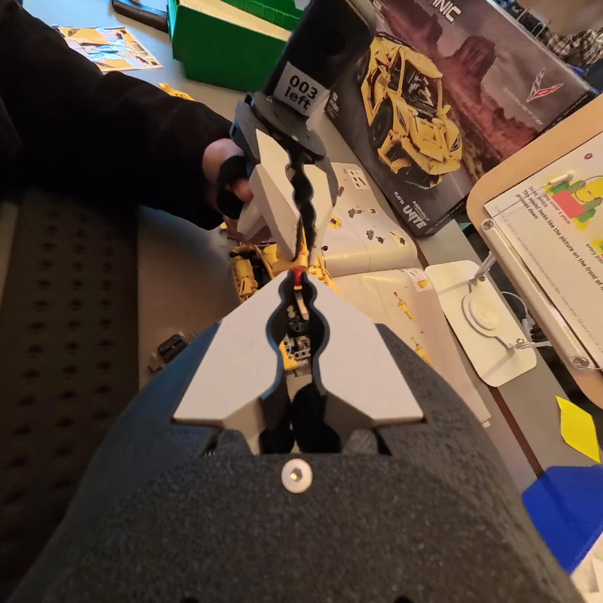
What's the length of the vector from the surface at 121,285 to the surface at 429,339 in cm? Digits only.
41.8
What's the length of the vector from the surface at 475,391 to the surface at 58,244 in cm? Digits only.
56.5
What's the length of the vector from the surface at 100,390 to the surface at 215,322 in cm? Digits only.
12.1
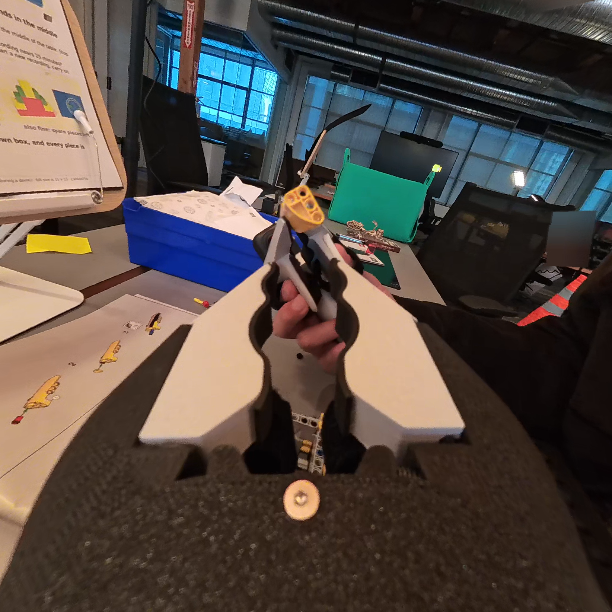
What's the length of the vector from the surface at 515,450 to the surface at 610,366 in cm? Digits only.
31.0
What's the length of the vector from the surface at 410,51 to the surface at 157,241 in cm? Digits only.
560.9
What's the length of the vector from the surface at 18,269 to the surface at 434,270 in cm? Digits only.
127.9
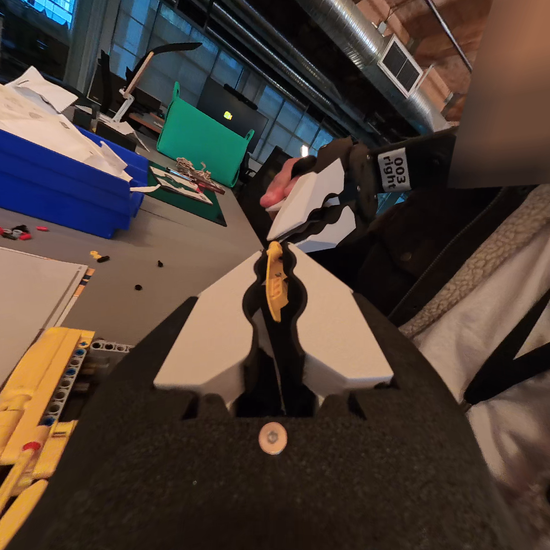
What's the length of the vector from the surface at 274,18 to the surface at 1,81 in cm? Digits only.
404.0
What's the length of the vector from the surface at 419,119 to the surface at 372,4 in cm? Digits only.
162.5
What's the length of the vector from the surface at 409,185 to the surface at 269,263 in cm? Digits only.
17.6
